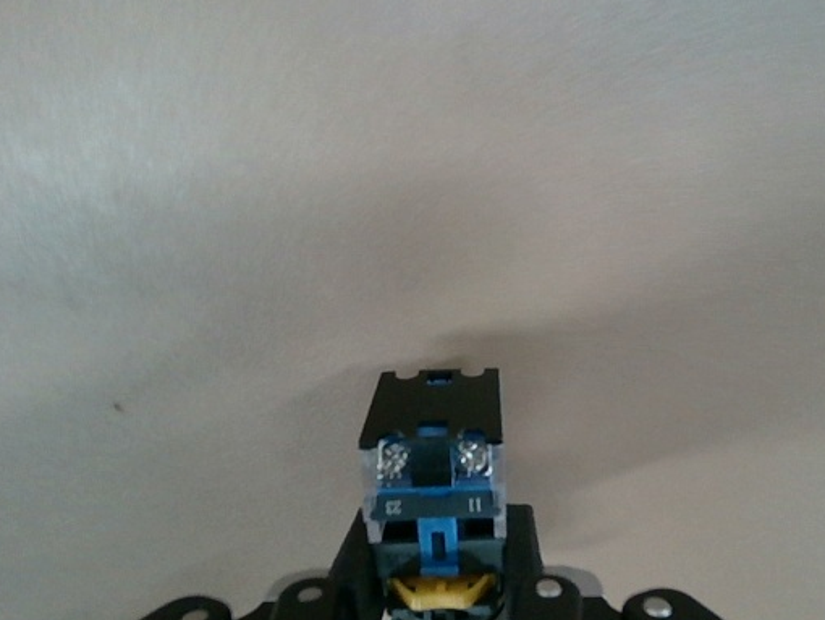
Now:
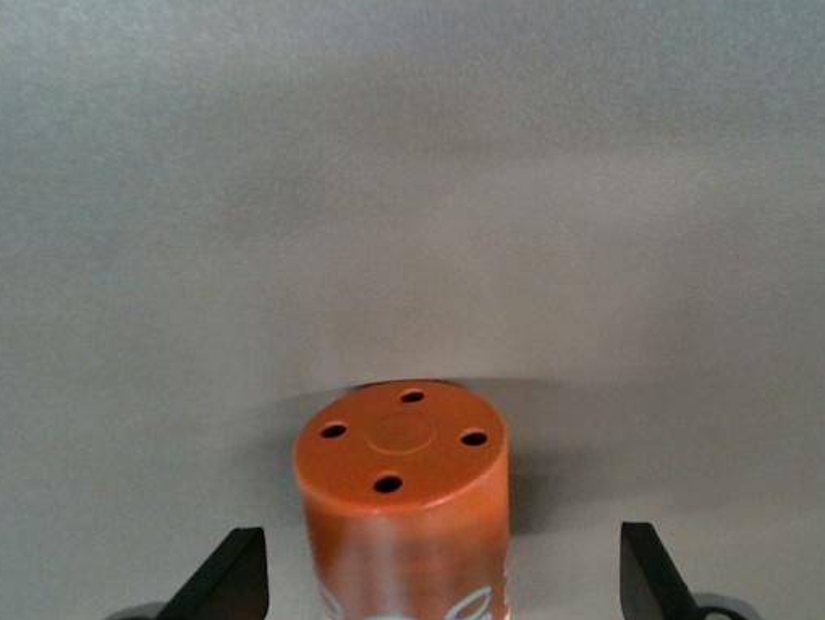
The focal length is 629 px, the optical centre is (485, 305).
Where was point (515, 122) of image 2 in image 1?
[73, 601]
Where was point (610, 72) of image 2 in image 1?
[117, 564]
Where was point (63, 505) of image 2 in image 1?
out of view
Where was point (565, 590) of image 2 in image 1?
out of view
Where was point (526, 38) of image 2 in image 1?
[56, 560]
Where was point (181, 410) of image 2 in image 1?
out of view
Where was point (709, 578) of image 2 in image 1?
out of view
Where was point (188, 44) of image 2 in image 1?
out of view
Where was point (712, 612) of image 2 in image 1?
on the gripper
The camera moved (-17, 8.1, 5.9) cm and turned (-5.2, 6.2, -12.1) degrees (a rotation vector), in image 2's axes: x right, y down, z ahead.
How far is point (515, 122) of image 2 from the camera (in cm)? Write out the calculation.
Match in image 1: (73, 601)
Lens distortion: small
Corrected for the turn = (73, 601) rotated by (5.2, -6.2, 12.1) degrees = (-67, 453)
Shift in x = -67 − 515 = -582 px
Pixels from centre = -67 − 485 = -552 px
Depth = (focal length × move right − pixels from centre × move ahead) / shift = (629 × (-17) − (-552) × 5.9) / (-582) = (-10693 − (-3256.8)) / (-582) = -7436.2 / (-582) = 12.8 cm
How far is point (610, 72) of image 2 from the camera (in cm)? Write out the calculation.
Match in image 1: (117, 564)
Lens distortion: small
Corrected for the turn = (117, 564) rotated by (5.2, -6.2, 12.1) degrees = (-12, 424)
Shift in x = -12 − 610 = -622 px
Pixels from centre = -12 − 485 = -497 px
Depth = (focal length × move right − pixels from centre × move ahead) / shift = (629 × (-17) − (-497) × 5.9) / (-622) = (-10693 − (-2932.3)) / (-622) = -7760.7 / (-622) = 12.5 cm
